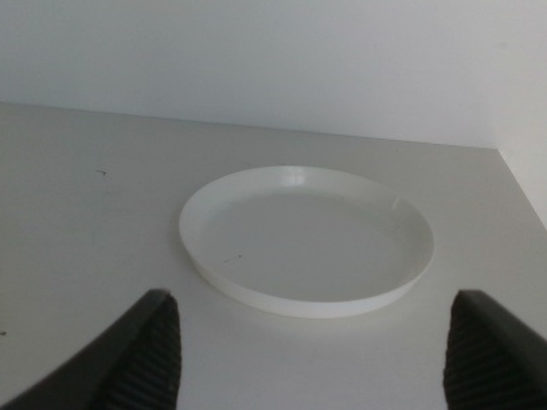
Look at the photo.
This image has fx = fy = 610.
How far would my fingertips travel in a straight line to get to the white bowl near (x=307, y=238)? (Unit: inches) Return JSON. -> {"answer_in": 13.5}
